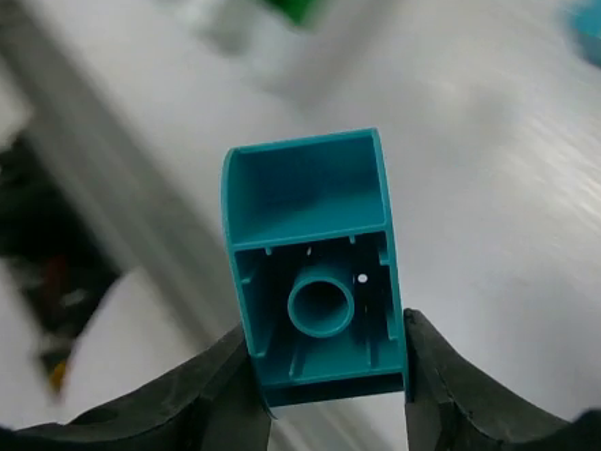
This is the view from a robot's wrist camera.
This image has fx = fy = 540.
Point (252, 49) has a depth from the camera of 13.0 in.
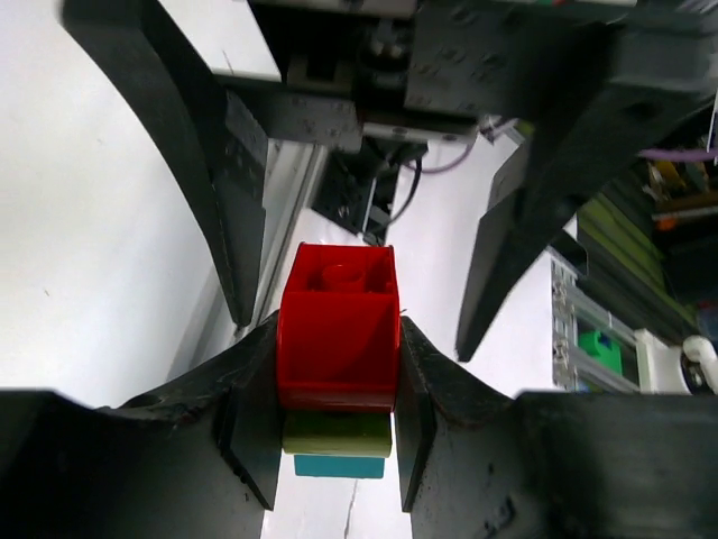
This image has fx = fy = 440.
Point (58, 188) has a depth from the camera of 14.4 in.
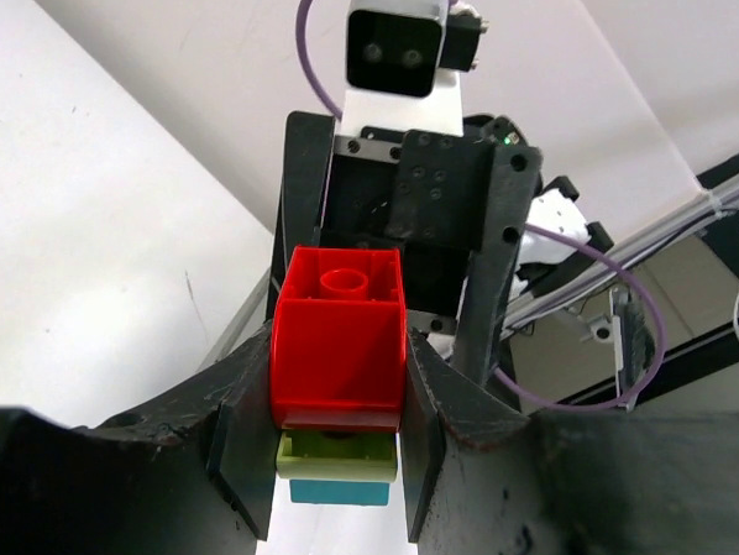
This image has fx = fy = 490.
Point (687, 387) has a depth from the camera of 121.5 in.
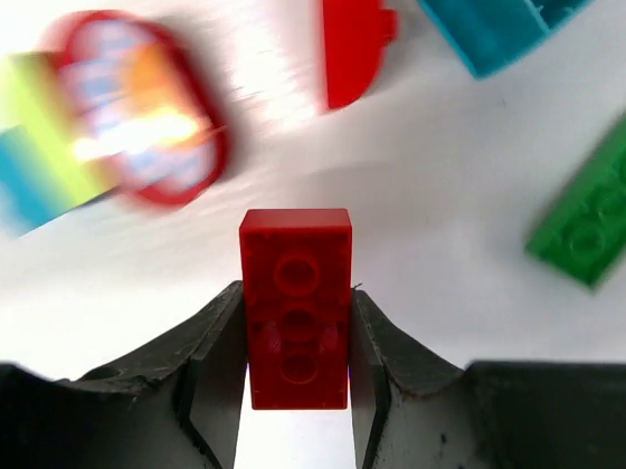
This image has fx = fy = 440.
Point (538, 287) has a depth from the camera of 7.4 in.
